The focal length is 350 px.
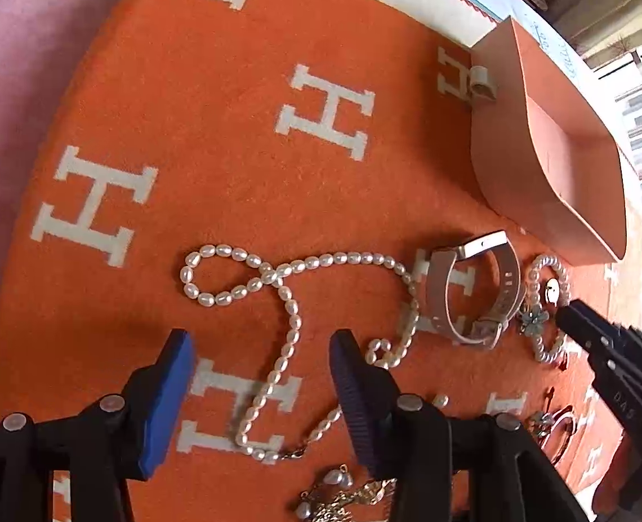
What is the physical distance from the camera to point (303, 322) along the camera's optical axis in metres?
0.150

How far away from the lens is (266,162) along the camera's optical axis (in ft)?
0.488

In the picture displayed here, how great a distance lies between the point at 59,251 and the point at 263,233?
89 millimetres

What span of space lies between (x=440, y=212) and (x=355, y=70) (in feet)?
0.297

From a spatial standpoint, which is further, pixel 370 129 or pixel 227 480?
pixel 370 129

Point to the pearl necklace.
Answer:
(289, 339)

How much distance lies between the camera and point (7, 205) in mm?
200

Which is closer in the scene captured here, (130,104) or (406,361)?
(130,104)

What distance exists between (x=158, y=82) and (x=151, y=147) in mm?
35

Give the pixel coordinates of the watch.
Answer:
(469, 294)

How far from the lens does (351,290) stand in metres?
0.159

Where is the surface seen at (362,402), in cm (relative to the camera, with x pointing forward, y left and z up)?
(8.3, -1.1, -3.6)

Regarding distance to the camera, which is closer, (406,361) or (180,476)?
(180,476)

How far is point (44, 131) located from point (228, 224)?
0.762ft

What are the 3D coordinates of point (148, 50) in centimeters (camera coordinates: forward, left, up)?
(13.1, 8.1, 10.4)

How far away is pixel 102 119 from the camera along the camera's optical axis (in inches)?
4.81

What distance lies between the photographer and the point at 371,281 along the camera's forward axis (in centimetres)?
16.3

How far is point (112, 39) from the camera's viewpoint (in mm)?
124

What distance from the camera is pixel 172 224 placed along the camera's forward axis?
0.132 m
